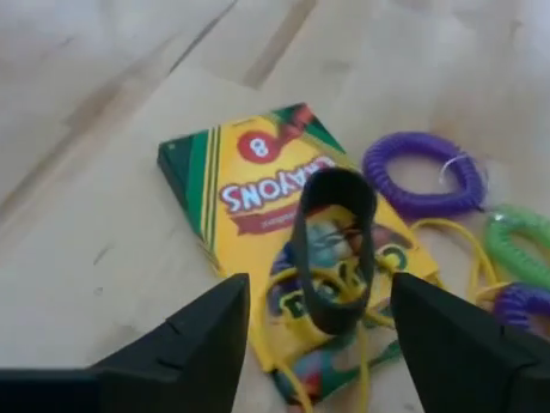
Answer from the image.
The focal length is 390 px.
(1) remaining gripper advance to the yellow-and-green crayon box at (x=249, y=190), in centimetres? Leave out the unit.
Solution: 4.5
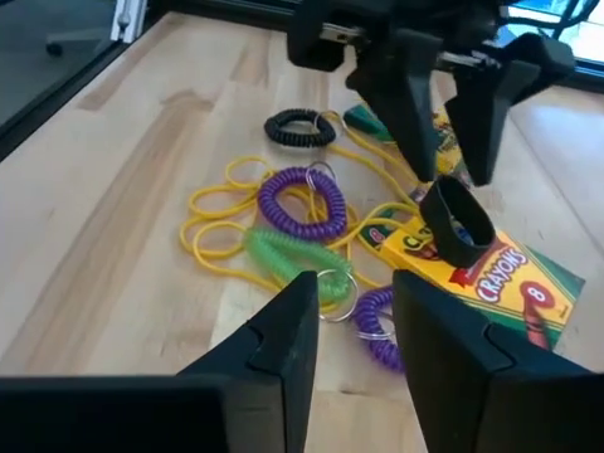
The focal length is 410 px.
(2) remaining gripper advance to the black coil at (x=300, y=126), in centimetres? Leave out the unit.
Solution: 22.4
